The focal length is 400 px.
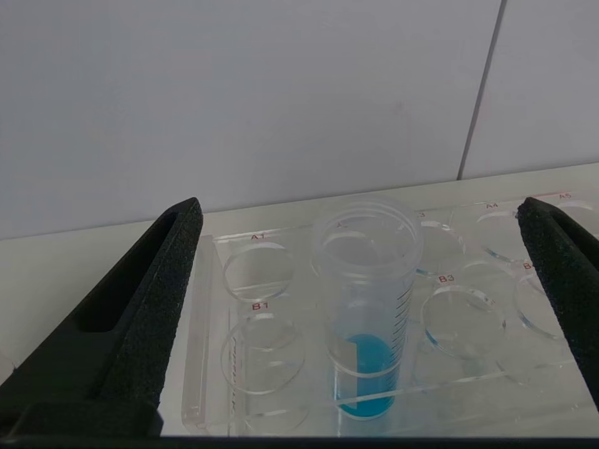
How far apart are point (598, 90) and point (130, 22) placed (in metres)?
0.298

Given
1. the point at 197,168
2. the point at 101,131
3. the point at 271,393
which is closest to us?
the point at 271,393

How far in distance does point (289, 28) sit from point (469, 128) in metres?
0.142

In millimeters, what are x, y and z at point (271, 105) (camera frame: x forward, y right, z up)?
(246, -16, 73)

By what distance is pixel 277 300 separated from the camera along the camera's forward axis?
0.660 feet

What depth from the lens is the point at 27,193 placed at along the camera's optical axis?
0.274 metres

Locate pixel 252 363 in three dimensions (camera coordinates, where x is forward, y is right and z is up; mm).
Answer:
(192, -22, -66)

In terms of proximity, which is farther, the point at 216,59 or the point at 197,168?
the point at 197,168

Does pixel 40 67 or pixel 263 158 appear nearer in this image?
pixel 40 67

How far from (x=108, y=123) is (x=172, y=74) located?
0.168 feet

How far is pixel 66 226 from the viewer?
0.299 m

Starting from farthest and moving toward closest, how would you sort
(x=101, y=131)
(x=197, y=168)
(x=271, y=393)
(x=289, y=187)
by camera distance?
(x=289, y=187) > (x=197, y=168) > (x=101, y=131) > (x=271, y=393)

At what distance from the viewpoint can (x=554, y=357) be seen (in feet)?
0.657

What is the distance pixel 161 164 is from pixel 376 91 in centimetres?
14.6

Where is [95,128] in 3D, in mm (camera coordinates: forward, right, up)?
(246, -120, 57)

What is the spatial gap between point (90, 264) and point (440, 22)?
269mm

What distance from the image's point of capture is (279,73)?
0.761 feet

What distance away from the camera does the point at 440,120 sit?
0.873ft

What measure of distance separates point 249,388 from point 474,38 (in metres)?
0.227

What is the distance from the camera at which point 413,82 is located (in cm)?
24.3

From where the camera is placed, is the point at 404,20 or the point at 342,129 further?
the point at 342,129

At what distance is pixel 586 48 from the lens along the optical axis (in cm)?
24.0

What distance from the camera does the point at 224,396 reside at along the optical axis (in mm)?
195
